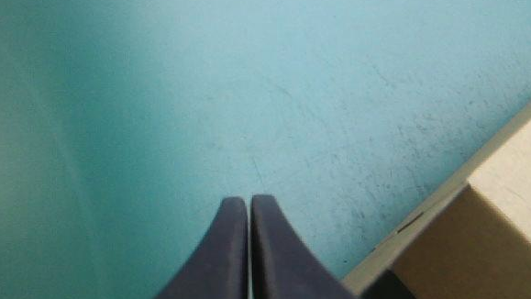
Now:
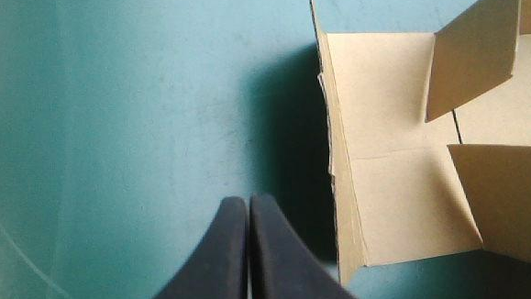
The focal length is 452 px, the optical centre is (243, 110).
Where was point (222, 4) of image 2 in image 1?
[191, 122]
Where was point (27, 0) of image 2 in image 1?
[44, 170]
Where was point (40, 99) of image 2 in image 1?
[69, 245]
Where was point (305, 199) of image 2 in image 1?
hidden
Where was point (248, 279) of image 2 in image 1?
on the gripper
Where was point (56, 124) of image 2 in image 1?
[84, 261]
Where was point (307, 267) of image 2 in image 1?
on the gripper
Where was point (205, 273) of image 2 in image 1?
on the gripper
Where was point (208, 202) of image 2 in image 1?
hidden
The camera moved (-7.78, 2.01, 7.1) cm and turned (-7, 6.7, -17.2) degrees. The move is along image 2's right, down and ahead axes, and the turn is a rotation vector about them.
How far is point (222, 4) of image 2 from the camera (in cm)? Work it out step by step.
Match in image 1: (191, 122)
Lens distortion: small
Without the rotation = (191, 122) rotated by (7, -6.7, 17.2) degrees = (144, 43)
Parallax in x = 144 - 222 = -78 px
Pixels from centre = 144 - 243 = -99 px
Depth = (focal length · move right - pixels from centre · move ahead) / parallax = (452 · (-7.78) - (-99) · 7.1) / (-78) = (-3516.56 - (-702.9)) / (-78) = -2813.66 / (-78) = 36.1 cm
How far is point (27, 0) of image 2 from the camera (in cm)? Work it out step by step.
Match in image 1: (44, 170)
Lens distortion: small
Without the rotation = (44, 170) rotated by (7, -6.7, 17.2) degrees = (-23, 44)
Parallax in x = -23 - 27 = -50 px
Pixels from centre = -23 - 243 = -266 px
Depth = (focal length · move right - pixels from centre · move ahead) / parallax = (452 · (-7.78) - (-266) · 7.1) / (-50) = (-3516.56 - (-1888.6)) / (-50) = -1627.96 / (-50) = 32.6 cm
